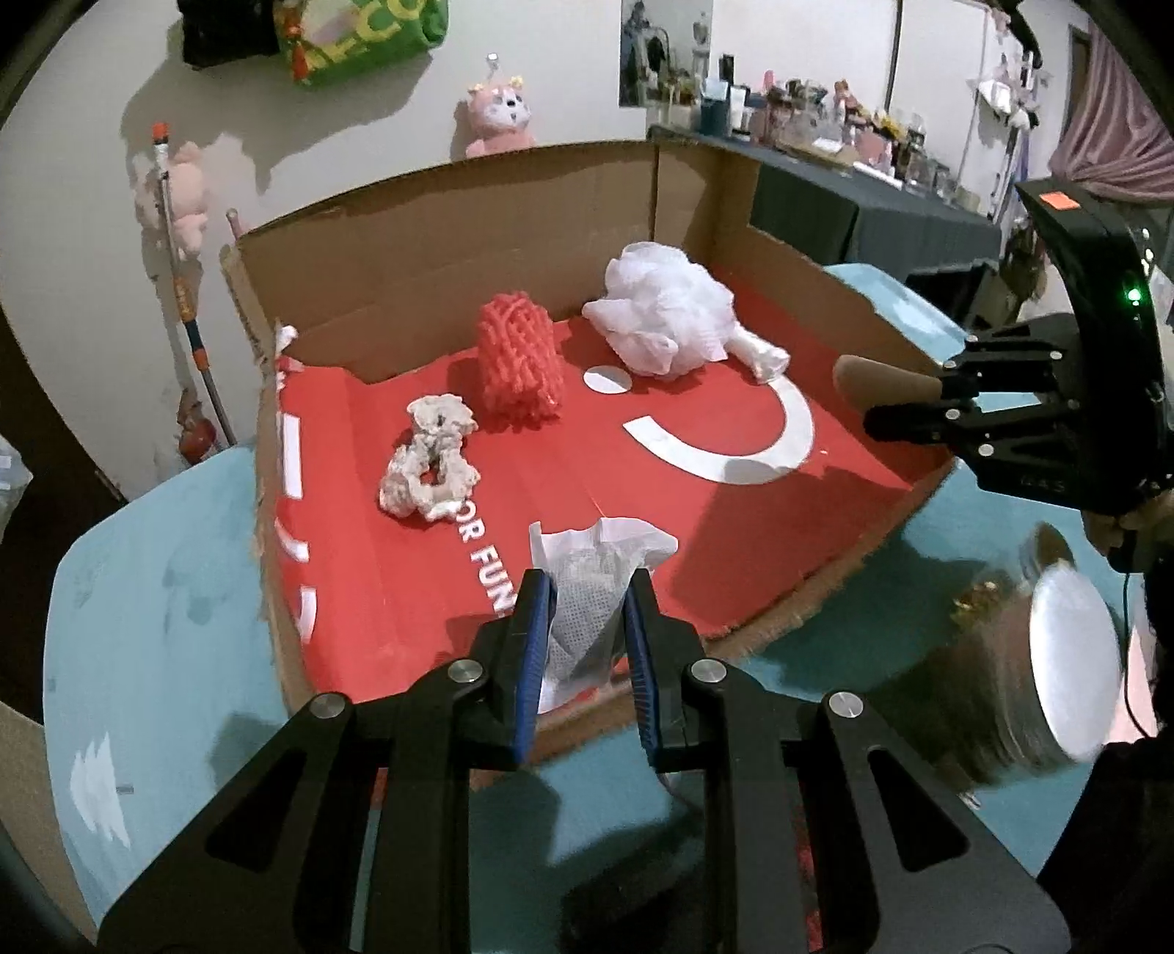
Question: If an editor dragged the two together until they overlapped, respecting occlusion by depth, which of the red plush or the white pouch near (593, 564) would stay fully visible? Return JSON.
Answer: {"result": "the white pouch"}

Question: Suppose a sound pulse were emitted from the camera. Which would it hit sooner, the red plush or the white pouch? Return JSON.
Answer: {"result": "the white pouch"}

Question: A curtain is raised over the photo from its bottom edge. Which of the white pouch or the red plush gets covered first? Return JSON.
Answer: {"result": "the white pouch"}

